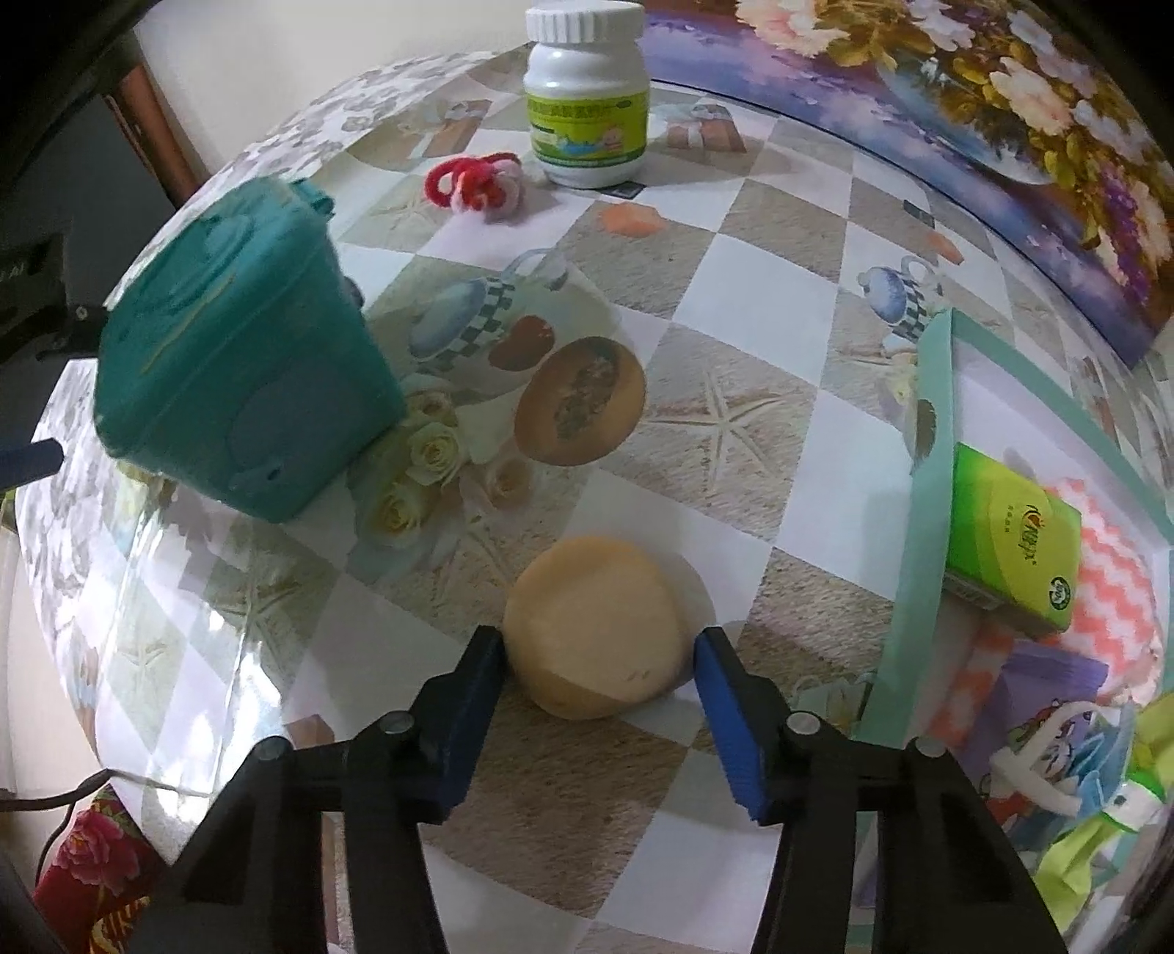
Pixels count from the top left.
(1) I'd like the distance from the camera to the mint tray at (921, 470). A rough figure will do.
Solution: 13 centimeters.
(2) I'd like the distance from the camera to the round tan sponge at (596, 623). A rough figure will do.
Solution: 11 centimeters.
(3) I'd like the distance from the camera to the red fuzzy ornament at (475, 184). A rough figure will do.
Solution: 16 centimeters.
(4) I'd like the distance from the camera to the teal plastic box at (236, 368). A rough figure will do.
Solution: 8 centimeters.
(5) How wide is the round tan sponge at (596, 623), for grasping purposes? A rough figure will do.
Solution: 5 centimeters.
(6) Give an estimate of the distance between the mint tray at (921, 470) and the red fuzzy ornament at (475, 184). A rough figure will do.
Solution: 22 centimeters.
